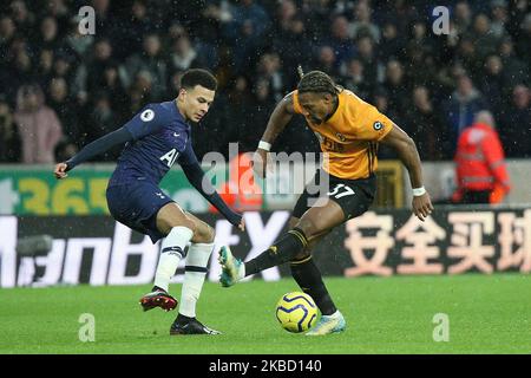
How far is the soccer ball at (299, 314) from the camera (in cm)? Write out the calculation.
Edges: (275, 312), (318, 312)
True size ≈ 28.0 cm
Apparent size = 318 - 275 = 43 px
Focal length ≈ 1270 px
Depth = focal length · true size / apparent size = 1270 · 28.0 / 43 = 827.0 cm
